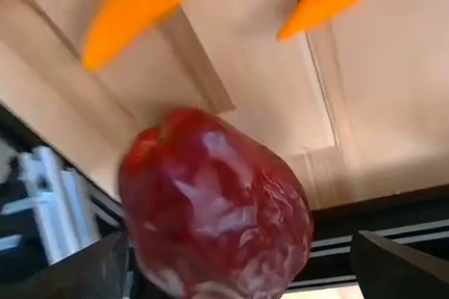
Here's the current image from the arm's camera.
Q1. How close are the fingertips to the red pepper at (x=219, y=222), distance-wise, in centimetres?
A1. About 1.2 centimetres

